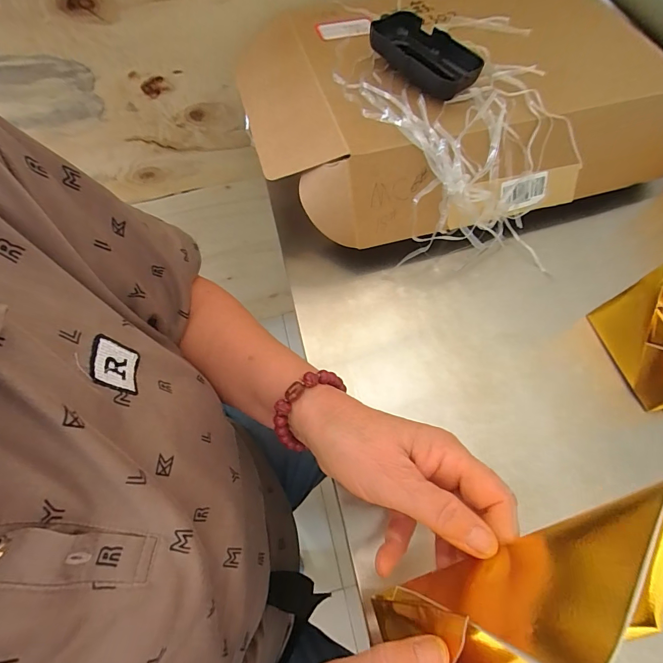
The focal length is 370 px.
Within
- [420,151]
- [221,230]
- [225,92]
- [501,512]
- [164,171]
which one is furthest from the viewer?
[221,230]

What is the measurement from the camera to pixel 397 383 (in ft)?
1.059

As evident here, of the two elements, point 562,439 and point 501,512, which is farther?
point 562,439

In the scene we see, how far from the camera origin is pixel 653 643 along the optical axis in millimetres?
244

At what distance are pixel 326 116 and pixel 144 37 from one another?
0.891ft

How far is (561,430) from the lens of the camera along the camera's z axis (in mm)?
305

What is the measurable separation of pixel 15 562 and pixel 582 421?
14.51 inches

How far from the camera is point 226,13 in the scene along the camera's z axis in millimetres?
430

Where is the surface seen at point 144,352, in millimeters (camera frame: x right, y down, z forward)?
(-115, 13, 227)

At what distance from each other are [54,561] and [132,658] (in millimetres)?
58

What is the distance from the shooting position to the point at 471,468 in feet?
0.702

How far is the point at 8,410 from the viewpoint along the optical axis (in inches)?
5.92

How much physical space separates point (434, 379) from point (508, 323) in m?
0.094

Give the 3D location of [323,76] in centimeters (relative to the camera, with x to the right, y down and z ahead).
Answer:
(-0.8, -24.8, 36.5)

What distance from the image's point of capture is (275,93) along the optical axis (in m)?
0.391

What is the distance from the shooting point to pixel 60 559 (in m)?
0.153

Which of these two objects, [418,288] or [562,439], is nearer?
[562,439]

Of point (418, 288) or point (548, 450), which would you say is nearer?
point (548, 450)

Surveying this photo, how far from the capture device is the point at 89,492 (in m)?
0.173

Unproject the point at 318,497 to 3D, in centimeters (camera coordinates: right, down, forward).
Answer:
(-3.4, 44.7, 99.9)

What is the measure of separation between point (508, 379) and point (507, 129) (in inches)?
8.65

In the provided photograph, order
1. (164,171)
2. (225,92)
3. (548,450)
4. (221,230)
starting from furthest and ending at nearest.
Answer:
1. (221,230)
2. (164,171)
3. (225,92)
4. (548,450)

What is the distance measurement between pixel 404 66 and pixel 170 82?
320 mm
